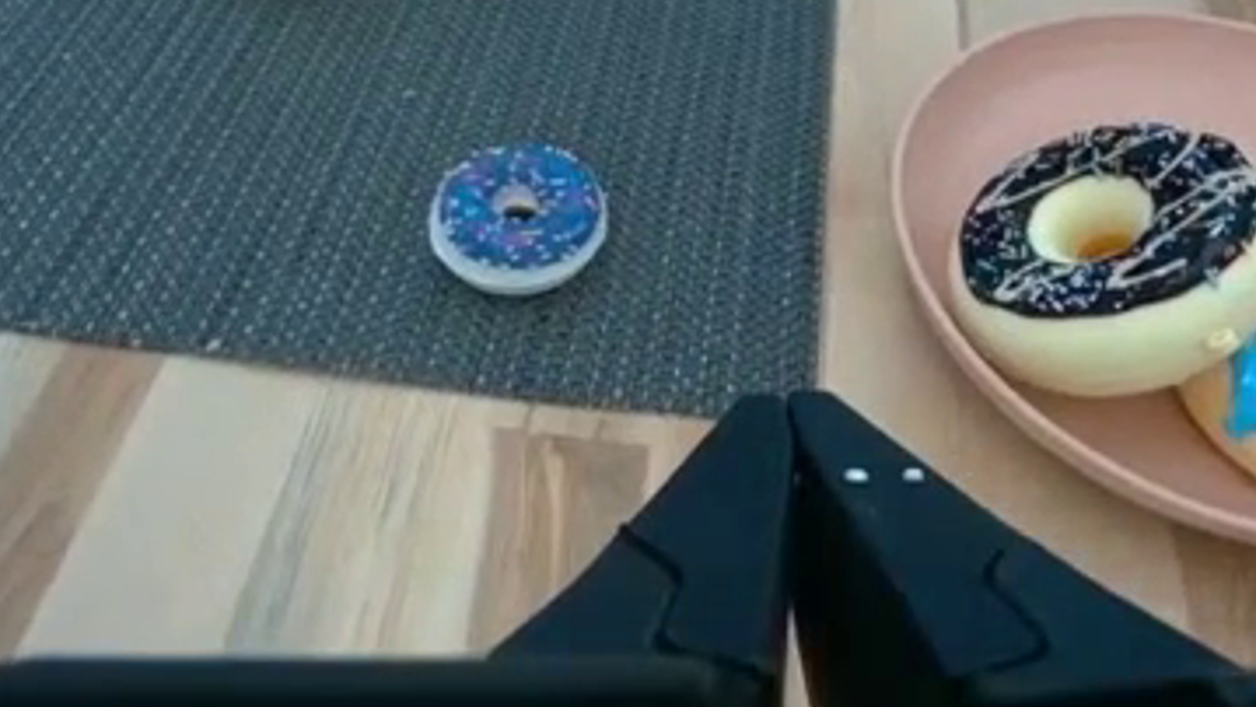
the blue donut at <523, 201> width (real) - 4.5 centimetres
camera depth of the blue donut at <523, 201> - 31.8 centimetres
